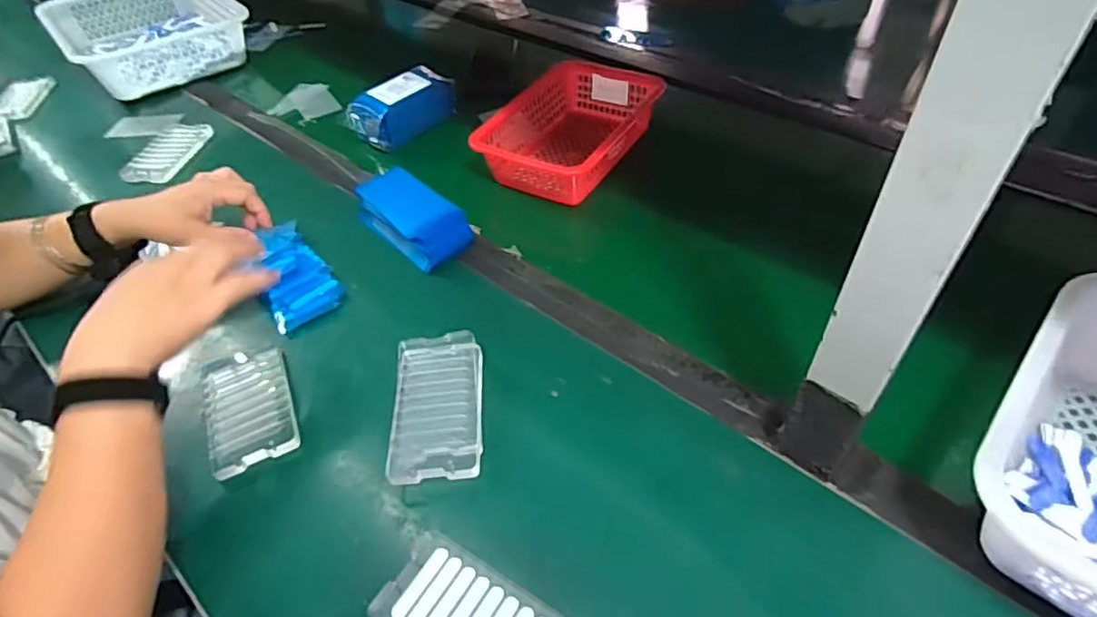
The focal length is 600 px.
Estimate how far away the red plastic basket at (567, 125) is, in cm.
74.2
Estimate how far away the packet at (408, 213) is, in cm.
64.3
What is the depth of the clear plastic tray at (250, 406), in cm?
52.3
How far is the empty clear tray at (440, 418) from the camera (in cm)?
48.9
